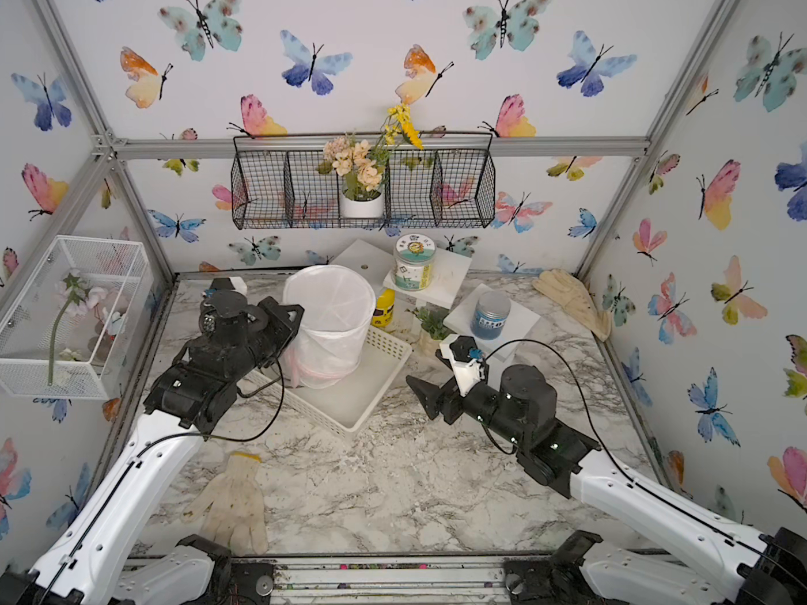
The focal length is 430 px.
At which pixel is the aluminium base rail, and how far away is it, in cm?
(415, 586), 76.4 cm
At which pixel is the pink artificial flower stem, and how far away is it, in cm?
(76, 295), 76.2 cm
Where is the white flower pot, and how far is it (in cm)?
(374, 208), 92.9 cm
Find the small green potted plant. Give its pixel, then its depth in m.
(432, 319), 1.007 m
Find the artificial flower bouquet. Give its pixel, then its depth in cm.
(361, 166), 82.4 cm
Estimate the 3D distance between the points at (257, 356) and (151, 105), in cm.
65.3
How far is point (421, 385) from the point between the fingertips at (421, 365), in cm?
7.1
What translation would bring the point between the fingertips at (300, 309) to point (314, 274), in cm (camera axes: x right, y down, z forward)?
1.8, -6.4, 5.4
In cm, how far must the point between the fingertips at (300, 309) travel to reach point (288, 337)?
10.4
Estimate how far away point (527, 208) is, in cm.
111.9
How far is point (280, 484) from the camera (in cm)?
87.3
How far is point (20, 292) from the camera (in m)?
0.657
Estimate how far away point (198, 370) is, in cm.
54.1
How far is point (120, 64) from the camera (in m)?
0.841
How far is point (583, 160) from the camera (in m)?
1.012
